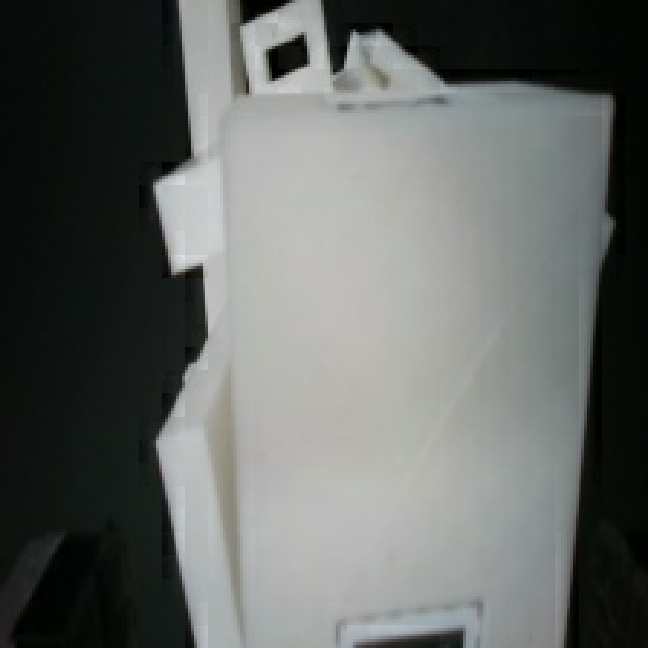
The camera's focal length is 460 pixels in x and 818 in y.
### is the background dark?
Yes, nearly black.

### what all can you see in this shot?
A big pale flat-faced object, several smaller white angular pieces behind and beside it, and dark shapes in the bottom corners.

### Which one's nearer, the point at (x=597, y=44) or the point seen at (x=391, y=406)?
The point seen at (x=391, y=406).

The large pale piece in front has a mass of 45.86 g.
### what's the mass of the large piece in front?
Its mass is 45.86 g.

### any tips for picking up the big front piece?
Grip it gently by its side edges and lift slowly, since other pieces sit right up against it.

